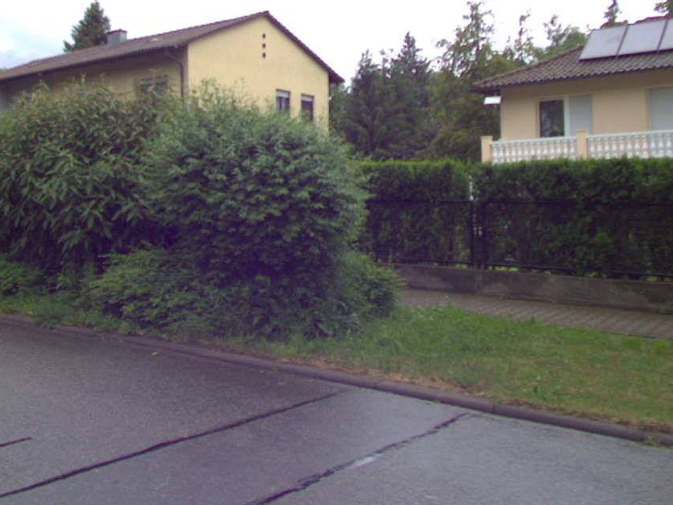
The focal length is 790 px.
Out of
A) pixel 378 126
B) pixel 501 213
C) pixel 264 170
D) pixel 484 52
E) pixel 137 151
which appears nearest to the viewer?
pixel 264 170

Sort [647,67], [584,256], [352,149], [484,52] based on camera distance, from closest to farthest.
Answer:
[352,149], [584,256], [647,67], [484,52]

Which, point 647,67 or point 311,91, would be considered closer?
point 647,67

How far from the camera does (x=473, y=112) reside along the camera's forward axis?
119ft

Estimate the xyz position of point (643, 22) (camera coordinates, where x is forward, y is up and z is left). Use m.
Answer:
(29.27, 8.07, -10.96)

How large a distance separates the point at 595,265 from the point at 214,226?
5.17 meters

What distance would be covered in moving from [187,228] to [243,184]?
1289 mm

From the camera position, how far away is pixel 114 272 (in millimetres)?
9347

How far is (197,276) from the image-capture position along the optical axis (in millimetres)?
8770

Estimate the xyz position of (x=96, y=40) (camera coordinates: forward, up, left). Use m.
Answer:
(57.98, 15.70, 18.38)

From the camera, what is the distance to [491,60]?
126 ft

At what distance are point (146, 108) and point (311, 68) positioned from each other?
29.2 metres

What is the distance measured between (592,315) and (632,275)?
739 mm

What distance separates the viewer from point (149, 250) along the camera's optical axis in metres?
9.78

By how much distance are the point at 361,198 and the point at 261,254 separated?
1.23 metres

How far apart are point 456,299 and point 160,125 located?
4.70m

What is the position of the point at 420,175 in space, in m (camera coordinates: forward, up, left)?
(11.86, 1.12, -1.22)

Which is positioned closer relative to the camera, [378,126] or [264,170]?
[264,170]

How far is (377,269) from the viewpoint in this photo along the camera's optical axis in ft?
32.4

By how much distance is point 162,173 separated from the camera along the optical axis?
8796mm

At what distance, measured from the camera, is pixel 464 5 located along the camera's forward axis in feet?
122

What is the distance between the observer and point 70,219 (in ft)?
30.7

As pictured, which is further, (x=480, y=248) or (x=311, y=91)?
(x=311, y=91)
